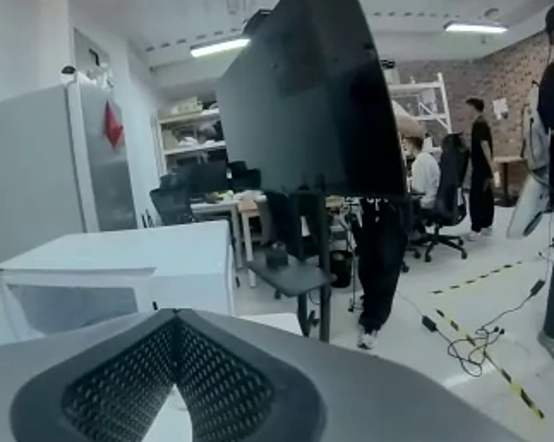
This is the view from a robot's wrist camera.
The real-world distance between the spot at pixel (201,35) and the spot at pixel (261,201) is approximately 8.5 feet.
Measured from the camera, the spot at pixel (333,149) is 2.7 feet away.
Ranking the spot at pixel (403,310) and the spot at pixel (201,35) by depth, the farther comes out as the spot at pixel (201,35).
